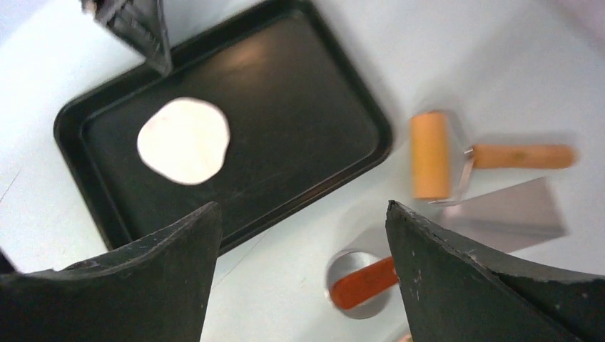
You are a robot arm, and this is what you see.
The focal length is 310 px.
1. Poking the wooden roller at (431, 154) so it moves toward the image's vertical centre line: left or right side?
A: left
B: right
B
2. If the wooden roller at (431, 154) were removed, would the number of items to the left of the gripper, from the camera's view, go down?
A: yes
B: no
B
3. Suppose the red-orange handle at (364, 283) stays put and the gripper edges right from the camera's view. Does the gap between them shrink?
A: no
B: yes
B
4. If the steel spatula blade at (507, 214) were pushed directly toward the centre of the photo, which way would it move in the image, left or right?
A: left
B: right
A
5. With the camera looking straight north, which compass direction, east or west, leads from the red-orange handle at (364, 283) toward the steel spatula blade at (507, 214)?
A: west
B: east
B
